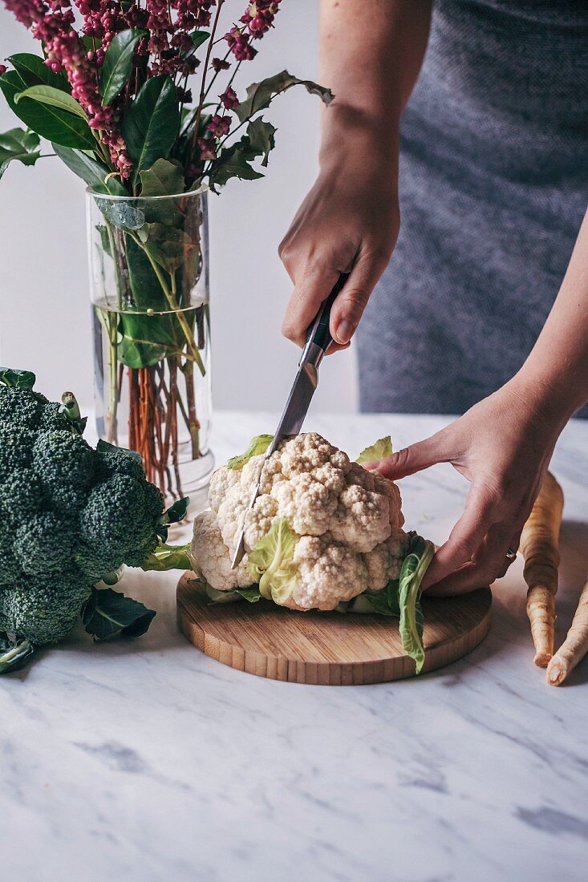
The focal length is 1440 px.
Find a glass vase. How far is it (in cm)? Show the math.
Pixel: (152, 333)
Opposite edges: (142, 197), (168, 499)
Apparent size = sqrt((168 - 142)^2 + (499 - 197)^2) = 303 px
True size: about 23.9 cm
Distance from the camera = focal length * true size / apparent size = 1440 * 23.9 / 303 = 113.6 cm
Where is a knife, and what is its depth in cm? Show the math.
Pixel: (297, 394)
Opposite edges: (233, 569), (344, 273)
Apparent size = sqrt((344 - 233)^2 + (569 - 273)^2) = 316 px
True size: about 23.7 cm
Distance from the camera = focal length * true size / apparent size = 1440 * 23.7 / 316 = 108.0 cm
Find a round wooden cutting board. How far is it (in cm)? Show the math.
Pixel: (326, 637)
Opposite edges: (185, 634), (480, 640)
Apparent size = sqrt((480 - 185)^2 + (640 - 634)^2) = 295 px
True size: about 20.8 cm
Distance from the camera = focal length * true size / apparent size = 1440 * 20.8 / 295 = 101.5 cm
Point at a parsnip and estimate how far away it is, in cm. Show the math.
Pixel: (543, 565)
Opposite edges: (540, 666), (549, 472)
Apparent size = sqrt((549 - 540)^2 + (666 - 472)^2) = 194 px
True size: about 15.0 cm
Distance from the camera = focal length * true size / apparent size = 1440 * 15.0 / 194 = 111.3 cm
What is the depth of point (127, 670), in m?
1.012
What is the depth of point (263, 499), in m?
1.043
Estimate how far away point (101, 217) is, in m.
1.107
